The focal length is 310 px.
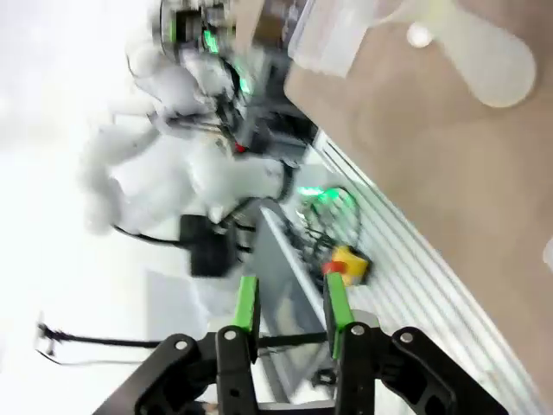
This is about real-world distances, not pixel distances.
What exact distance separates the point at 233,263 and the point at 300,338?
1.963 metres

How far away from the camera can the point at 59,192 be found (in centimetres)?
299.9

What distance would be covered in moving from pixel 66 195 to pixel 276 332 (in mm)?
3174

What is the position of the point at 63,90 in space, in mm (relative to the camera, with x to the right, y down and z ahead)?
(-2994, -1696, 3440)

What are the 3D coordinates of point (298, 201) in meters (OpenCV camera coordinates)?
(0.059, -0.027, 0.876)

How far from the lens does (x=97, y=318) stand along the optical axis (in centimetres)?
215.9

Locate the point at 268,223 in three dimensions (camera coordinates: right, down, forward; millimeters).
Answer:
(-33, 43, 1136)

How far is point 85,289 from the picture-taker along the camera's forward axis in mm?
2301

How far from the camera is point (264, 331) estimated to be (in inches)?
42.94

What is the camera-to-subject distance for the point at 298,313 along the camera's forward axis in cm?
88.6

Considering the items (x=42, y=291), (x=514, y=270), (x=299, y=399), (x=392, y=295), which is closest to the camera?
(x=514, y=270)

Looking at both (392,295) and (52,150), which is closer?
(392,295)

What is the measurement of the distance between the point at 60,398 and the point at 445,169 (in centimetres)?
250.1

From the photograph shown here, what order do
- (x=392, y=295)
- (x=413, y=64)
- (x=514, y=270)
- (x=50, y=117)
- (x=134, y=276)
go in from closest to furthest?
(x=514, y=270) < (x=413, y=64) < (x=392, y=295) < (x=134, y=276) < (x=50, y=117)

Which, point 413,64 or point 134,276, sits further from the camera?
point 134,276

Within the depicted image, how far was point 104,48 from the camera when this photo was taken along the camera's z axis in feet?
11.034

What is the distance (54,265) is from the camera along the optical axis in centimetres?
232.2

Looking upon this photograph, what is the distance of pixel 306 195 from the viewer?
86.8cm

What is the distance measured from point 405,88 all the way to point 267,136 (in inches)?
71.16

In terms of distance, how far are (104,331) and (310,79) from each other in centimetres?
236.3

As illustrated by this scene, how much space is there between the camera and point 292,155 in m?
2.174

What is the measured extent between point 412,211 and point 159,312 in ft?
3.650

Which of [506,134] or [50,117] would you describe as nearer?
[506,134]
